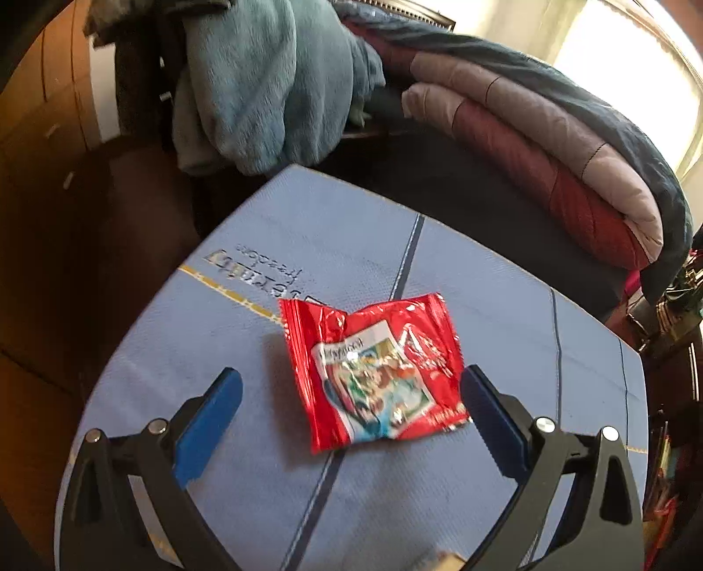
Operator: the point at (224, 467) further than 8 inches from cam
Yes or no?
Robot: No.
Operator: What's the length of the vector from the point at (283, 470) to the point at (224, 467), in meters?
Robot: 0.031 meters.
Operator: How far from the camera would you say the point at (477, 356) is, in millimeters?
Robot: 171 millimeters.
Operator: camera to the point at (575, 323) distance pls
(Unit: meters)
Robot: 0.218 meters.
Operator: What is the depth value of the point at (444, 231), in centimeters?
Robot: 24.0 centimeters.
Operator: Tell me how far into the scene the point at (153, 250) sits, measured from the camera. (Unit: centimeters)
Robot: 74.5 centimeters.
